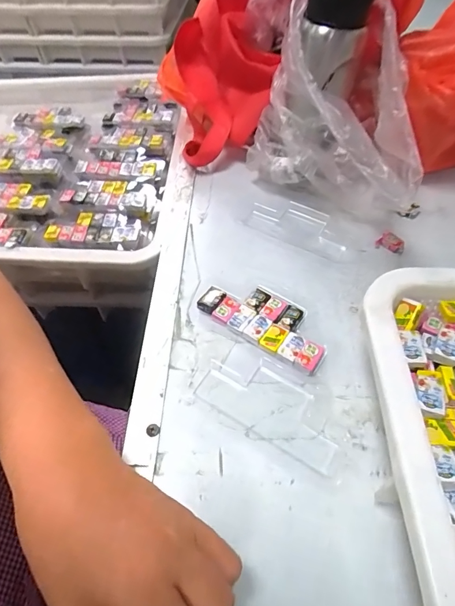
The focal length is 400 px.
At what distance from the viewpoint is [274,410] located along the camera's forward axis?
0.311 meters

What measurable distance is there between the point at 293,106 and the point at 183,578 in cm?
41.2

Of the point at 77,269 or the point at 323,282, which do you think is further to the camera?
the point at 77,269

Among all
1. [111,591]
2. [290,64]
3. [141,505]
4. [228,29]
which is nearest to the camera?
[111,591]

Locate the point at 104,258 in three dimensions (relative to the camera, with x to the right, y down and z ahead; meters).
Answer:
(-0.151, -0.054, 0.489)

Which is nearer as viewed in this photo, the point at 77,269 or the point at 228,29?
the point at 228,29

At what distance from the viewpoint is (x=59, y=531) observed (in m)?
0.191

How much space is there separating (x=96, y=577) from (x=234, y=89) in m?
0.513

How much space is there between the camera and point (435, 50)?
450 mm

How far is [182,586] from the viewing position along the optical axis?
19.0 centimetres

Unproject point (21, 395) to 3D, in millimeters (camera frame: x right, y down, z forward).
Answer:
(-126, 57, 244)

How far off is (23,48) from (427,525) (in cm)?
115.0

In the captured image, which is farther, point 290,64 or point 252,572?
point 290,64

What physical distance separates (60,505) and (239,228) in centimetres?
32.2

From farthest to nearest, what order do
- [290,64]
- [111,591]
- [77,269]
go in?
[77,269], [290,64], [111,591]

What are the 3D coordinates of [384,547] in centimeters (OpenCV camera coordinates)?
(9.9, 15.4, 25.1)

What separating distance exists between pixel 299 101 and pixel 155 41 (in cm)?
66.0

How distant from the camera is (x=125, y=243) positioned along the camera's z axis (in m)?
0.504

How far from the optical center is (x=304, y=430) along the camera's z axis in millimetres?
300

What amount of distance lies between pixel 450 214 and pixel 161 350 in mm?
366

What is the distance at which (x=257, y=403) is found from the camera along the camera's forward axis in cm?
31.5

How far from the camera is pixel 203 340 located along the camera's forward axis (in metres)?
0.351

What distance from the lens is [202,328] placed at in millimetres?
359
